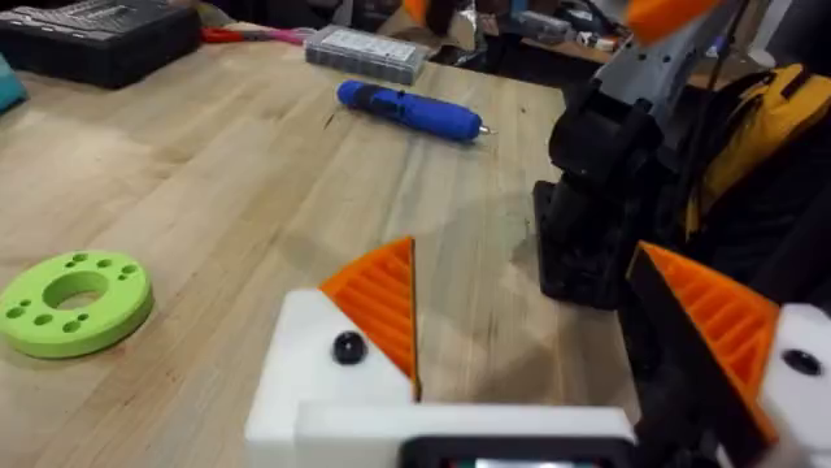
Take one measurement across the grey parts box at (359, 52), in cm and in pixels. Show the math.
Actual span ~ 19.7 cm
Edge pixels: (306, 40), (421, 67)
Span in pixels = sqrt((421 - 306)**2 + (67 - 40)**2) = 118 px
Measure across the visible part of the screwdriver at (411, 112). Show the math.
Actual span ~ 4.7 cm
Edge pixels: (407, 128), (417, 94)
Span in pixels = sqrt((417 - 407)**2 + (128 - 94)**2) = 35 px
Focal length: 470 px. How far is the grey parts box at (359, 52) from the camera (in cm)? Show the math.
Depth = focal length * actual span / span in pixels = 470 * 19.7 / 118 = 78.5 cm
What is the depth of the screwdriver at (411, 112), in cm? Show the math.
Depth = focal length * actual span / span in pixels = 470 * 4.7 / 35 = 63.1 cm
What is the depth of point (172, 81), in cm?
65.9
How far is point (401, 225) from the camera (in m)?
0.478
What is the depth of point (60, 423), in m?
0.273
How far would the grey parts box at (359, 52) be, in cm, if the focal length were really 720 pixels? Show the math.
Depth = focal length * actual span / span in pixels = 720 * 19.7 / 118 = 120.2 cm
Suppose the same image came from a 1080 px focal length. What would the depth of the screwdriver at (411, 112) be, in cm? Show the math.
Depth = focal length * actual span / span in pixels = 1080 * 4.7 / 35 = 145.0 cm
